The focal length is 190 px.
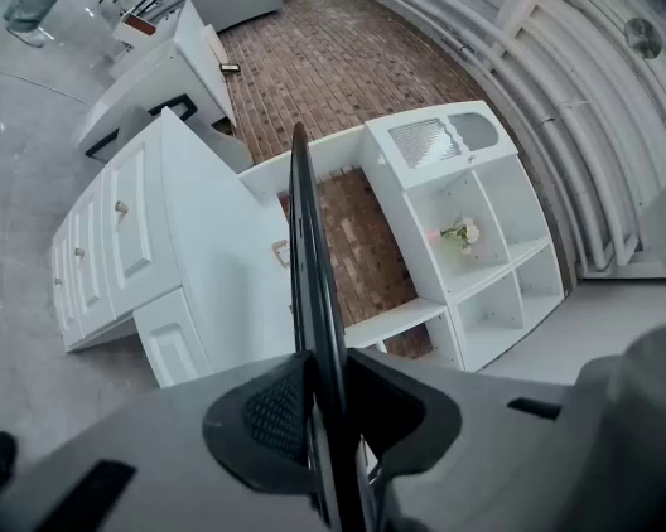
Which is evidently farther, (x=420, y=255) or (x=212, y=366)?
(x=420, y=255)

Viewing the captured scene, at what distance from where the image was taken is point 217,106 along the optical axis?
72.8cm

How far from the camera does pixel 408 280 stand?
0.910 meters

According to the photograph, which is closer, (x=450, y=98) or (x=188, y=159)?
(x=188, y=159)

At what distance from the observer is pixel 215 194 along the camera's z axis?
0.413 meters

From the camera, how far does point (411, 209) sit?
601 millimetres

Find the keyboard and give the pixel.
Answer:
(303, 252)

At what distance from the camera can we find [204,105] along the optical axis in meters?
0.676

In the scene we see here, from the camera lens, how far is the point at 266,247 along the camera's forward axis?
2.268ft

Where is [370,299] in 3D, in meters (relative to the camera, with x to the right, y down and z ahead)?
(0.180, 0.162, 0.910)

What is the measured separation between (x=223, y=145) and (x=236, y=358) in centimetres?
104.9

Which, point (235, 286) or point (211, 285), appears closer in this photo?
point (211, 285)

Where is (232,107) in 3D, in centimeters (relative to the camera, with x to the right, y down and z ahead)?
(-66.8, -107.0, 95.2)

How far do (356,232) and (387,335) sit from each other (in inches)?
20.16

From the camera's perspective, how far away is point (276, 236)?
84.0 cm

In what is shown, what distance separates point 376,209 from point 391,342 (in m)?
0.650

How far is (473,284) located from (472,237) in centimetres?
19.3

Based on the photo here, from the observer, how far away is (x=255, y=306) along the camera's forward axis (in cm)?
43.5
